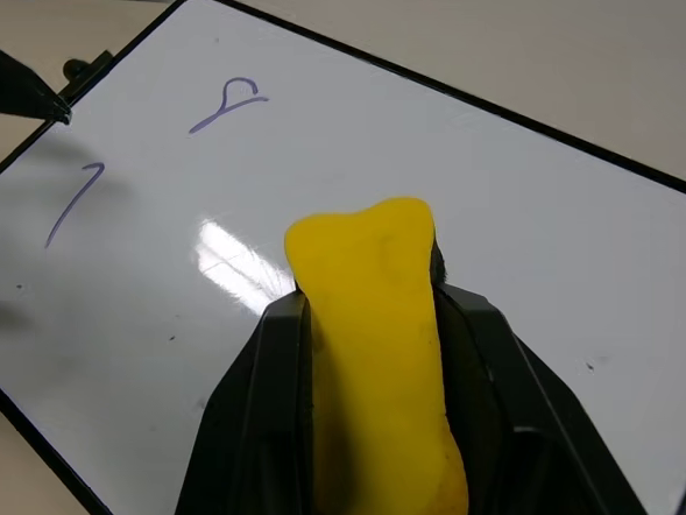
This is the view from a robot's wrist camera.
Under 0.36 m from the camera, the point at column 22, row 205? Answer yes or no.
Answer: yes
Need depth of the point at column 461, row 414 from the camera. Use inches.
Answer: The point at column 461, row 414 sits about 3.0 in away.
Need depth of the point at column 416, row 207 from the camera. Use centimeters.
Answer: The camera is 10.4 cm from the point at column 416, row 207.
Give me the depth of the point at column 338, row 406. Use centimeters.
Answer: 8.1 cm from the camera.
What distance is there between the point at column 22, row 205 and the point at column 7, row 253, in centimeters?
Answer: Somewhere around 2.3 cm.
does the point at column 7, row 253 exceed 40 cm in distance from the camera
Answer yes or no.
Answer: no
